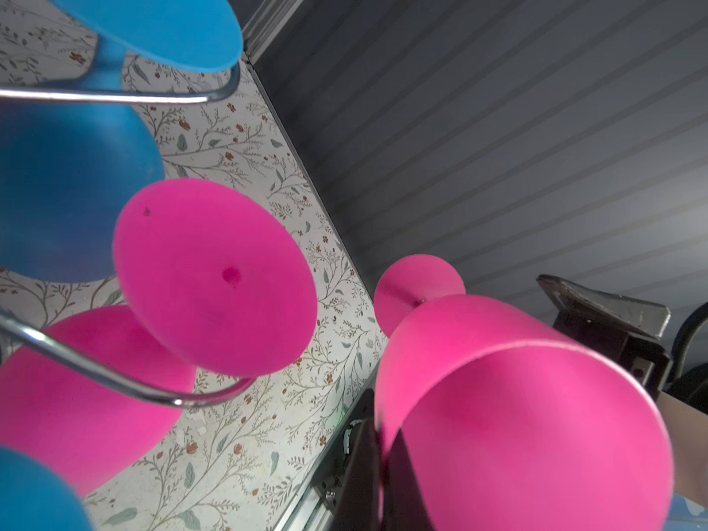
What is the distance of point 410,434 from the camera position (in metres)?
0.127

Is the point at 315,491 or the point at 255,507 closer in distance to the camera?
the point at 255,507

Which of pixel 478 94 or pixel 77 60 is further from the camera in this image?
pixel 478 94

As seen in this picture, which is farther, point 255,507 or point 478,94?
point 478,94

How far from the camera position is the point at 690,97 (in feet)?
1.300

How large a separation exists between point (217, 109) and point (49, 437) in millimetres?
554

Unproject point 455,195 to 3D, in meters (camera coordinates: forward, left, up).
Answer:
(0.606, -0.215, 0.137)

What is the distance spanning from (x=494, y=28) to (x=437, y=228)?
345 mm

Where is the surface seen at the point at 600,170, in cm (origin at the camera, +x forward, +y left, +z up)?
(47.4, -42.2, 15.2)

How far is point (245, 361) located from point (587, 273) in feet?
2.123

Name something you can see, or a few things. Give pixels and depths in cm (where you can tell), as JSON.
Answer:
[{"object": "floral worktop", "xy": [246, 442], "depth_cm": 41.1}, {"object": "blue glass", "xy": [59, 198]}, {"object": "wine glass rack", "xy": [91, 96]}]

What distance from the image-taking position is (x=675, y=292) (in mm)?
477

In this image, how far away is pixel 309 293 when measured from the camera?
13.8cm

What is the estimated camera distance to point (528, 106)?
0.497m

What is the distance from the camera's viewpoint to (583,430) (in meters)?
0.100

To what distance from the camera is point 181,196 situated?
110 millimetres

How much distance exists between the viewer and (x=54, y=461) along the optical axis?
129 millimetres

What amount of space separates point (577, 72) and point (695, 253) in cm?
34.1
